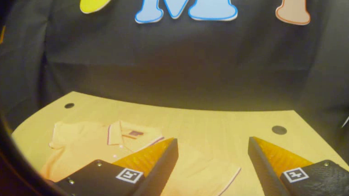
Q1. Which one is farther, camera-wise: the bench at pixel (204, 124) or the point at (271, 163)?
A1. bench at pixel (204, 124)

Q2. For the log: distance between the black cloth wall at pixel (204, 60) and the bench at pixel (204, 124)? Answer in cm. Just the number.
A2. 22.9

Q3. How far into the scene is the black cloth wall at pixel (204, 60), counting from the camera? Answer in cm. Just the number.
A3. 43.1

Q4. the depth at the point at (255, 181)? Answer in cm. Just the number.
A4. 21.7

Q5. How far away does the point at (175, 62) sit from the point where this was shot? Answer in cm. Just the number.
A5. 45.7

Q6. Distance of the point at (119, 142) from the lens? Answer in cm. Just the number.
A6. 36.4

